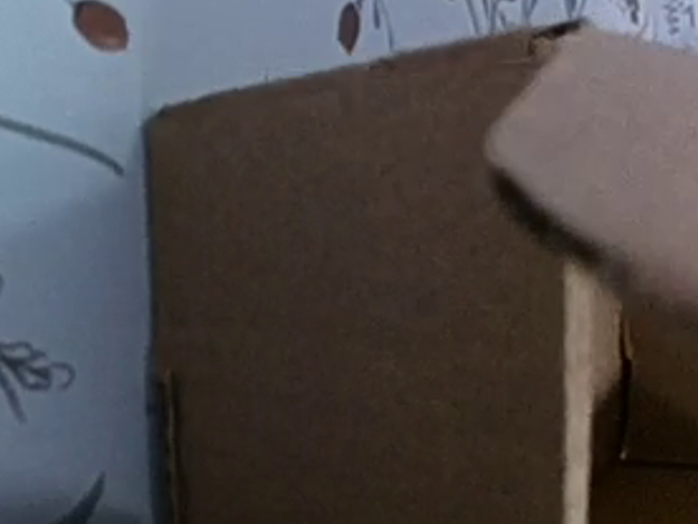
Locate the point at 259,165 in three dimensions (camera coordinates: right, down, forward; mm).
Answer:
(-9, -10, 85)

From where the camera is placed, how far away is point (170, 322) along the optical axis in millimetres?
96

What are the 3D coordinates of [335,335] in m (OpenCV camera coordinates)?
(-0.001, 0.007, 0.081)

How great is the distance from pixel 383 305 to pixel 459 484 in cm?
1.7

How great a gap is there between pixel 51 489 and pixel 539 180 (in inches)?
2.33

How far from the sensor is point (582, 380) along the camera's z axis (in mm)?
68

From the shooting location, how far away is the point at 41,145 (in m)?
0.084

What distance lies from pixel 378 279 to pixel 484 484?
2.0cm

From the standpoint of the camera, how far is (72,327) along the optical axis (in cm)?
8.9

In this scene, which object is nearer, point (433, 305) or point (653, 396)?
point (433, 305)

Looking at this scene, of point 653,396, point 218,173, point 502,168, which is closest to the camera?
point 502,168

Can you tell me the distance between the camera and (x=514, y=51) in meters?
0.068

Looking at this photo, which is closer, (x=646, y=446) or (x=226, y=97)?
(x=226, y=97)

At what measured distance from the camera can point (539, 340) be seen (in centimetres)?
6.8

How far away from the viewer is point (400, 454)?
77 millimetres

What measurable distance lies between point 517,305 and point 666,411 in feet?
0.551

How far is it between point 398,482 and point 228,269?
0.028 m

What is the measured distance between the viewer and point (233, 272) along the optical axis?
0.089 metres

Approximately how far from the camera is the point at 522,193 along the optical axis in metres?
0.067

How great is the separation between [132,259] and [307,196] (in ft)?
0.083

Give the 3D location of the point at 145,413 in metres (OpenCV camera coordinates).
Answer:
(-0.023, 0.018, 0.098)

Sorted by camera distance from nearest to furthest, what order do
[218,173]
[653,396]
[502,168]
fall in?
1. [502,168]
2. [218,173]
3. [653,396]
